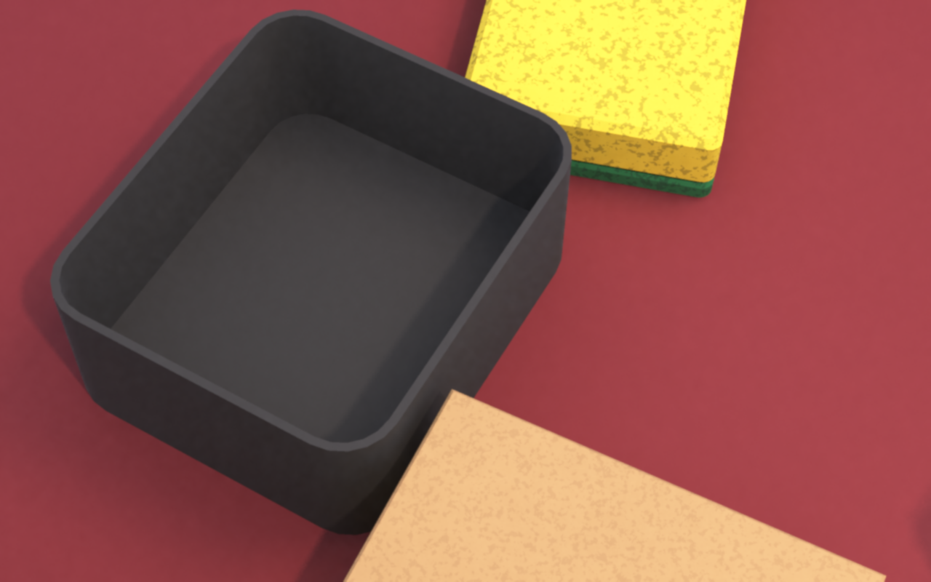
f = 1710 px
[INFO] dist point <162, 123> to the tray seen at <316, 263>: 67 millimeters
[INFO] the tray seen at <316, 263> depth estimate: 446 millimeters
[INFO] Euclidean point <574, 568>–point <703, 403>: 82 millimeters
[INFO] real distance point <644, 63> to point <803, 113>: 53 millimeters
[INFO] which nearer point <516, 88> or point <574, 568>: point <574, 568>
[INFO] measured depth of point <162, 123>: 475 millimeters
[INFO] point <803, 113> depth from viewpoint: 479 millimeters
